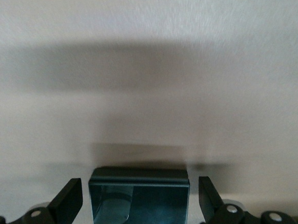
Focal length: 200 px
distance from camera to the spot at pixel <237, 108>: 5.2 in
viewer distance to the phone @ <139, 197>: 5.4 in
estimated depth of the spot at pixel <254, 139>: 5.4 in
